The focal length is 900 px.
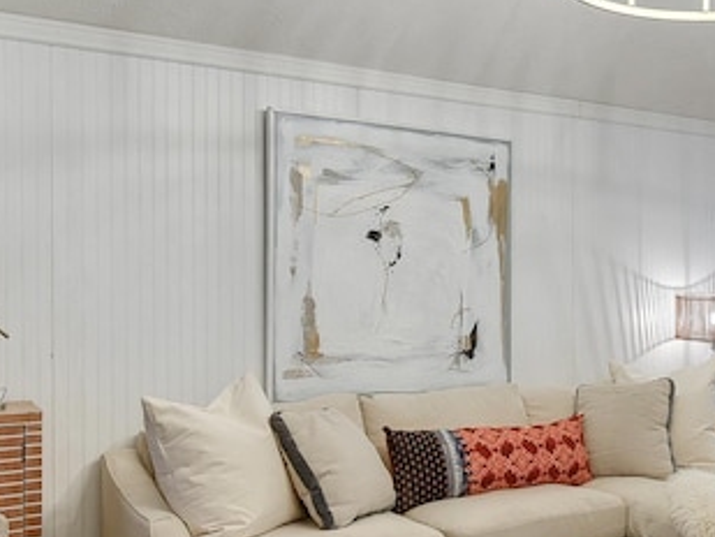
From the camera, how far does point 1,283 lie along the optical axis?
3499mm

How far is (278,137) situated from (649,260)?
2.25m

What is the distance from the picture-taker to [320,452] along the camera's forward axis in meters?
3.24

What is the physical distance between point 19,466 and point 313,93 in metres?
1.92

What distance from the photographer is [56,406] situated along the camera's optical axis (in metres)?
3.55

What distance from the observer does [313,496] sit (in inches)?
125

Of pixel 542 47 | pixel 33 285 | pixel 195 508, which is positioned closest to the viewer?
pixel 195 508

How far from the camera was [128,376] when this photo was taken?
3670 mm

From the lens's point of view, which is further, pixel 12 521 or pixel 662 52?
pixel 662 52

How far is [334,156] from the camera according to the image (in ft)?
13.2

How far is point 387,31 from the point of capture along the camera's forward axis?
3901 millimetres

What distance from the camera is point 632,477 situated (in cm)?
382

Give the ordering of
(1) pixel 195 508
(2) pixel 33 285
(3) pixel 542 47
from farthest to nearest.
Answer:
(3) pixel 542 47
(2) pixel 33 285
(1) pixel 195 508

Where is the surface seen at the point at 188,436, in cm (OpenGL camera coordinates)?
(-55, -56, -308)

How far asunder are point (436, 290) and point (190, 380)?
1.19 m

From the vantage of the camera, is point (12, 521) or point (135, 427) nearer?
point (12, 521)

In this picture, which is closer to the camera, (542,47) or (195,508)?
(195,508)

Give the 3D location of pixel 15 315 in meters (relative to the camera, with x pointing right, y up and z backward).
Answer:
(-1.22, -0.18, -3.51)

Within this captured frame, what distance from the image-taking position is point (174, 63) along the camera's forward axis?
12.4 feet

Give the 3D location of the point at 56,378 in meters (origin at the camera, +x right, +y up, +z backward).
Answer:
(-1.10, -0.42, -3.55)

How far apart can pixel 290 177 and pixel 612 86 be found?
1824 millimetres

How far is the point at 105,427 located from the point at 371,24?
76.2 inches

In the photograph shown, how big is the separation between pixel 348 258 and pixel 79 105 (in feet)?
3.97
